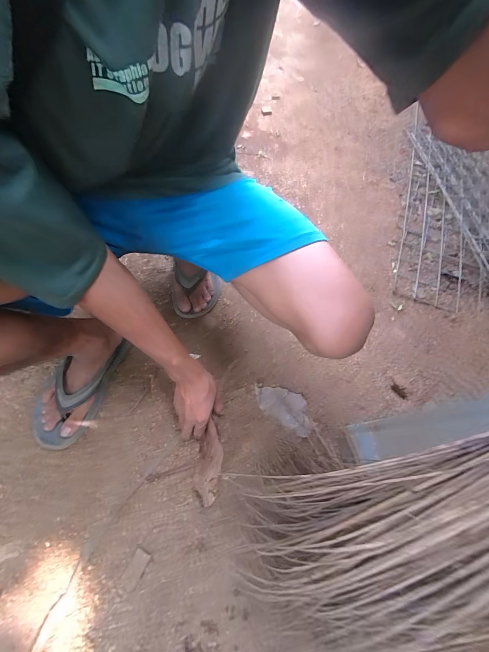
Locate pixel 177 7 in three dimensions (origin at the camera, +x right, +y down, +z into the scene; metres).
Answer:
(-0.038, -0.180, 0.156)

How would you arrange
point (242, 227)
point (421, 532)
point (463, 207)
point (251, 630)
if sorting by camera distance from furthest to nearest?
point (463, 207) → point (251, 630) → point (242, 227) → point (421, 532)

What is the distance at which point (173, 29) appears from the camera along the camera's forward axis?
168 millimetres

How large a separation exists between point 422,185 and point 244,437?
0.821 metres

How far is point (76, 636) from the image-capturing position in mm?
389

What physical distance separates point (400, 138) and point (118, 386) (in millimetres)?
1037

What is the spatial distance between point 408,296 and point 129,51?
0.652 m

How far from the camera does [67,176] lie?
235 millimetres

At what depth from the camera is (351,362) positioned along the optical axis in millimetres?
579

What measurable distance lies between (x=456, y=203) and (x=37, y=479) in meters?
1.111

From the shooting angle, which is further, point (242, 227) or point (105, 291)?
point (242, 227)

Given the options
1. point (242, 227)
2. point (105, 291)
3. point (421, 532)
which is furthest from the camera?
point (242, 227)

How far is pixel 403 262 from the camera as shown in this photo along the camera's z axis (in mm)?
665

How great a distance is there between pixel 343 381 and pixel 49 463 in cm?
55.7

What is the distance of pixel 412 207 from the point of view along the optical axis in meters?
0.742

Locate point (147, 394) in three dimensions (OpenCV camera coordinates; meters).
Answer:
(-0.189, 0.134, 0.538)

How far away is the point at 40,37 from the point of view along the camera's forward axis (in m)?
0.148

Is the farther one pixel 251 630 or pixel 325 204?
pixel 325 204

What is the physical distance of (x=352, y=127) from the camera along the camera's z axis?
830 mm

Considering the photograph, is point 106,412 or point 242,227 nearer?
point 242,227

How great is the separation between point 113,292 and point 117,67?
0.205 m

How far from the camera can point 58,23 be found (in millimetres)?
145

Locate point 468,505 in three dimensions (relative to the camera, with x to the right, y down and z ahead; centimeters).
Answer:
(10.4, 8.4, 12.8)
